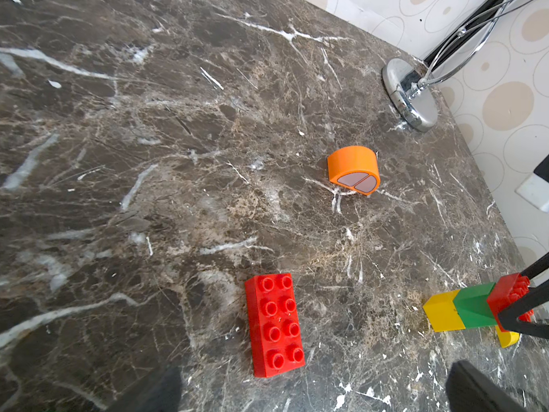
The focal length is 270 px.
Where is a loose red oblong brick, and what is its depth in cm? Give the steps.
Position in the image: (274, 324)
Edge pixels: (249, 328), (298, 321)
Size in pixels = √((298 - 249)² + (328 - 321)²) = 49 px
Physical size ≈ 3.6 cm
Depth = focal length · physical size / size in pixels = 270 · 3.6 / 49 = 19.8 cm
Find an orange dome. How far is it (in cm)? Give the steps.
Position in the image: (352, 170)
Edge pixels: (328, 175), (378, 168)
Size in pixels = √((378 - 328)² + (175 - 168)²) = 50 px
Physical size ≈ 5.7 cm
Depth = focal length · physical size / size in pixels = 270 · 5.7 / 50 = 30.8 cm
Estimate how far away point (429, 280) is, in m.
0.359
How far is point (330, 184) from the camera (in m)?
0.308
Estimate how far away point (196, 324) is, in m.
0.180
